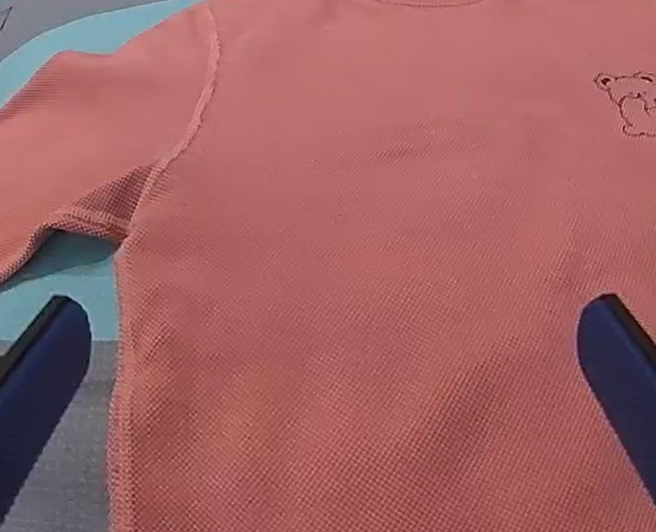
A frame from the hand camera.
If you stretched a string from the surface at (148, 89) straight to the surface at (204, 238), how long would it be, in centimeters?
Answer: 11.1 cm
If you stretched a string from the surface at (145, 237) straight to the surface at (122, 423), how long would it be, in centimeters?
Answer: 8.0 cm
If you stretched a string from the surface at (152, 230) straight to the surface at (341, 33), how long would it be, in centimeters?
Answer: 15.9 cm
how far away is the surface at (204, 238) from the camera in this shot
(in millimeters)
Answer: 238 mm
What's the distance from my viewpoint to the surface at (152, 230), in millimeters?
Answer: 239 mm
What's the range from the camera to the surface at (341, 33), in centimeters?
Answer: 31.4 cm
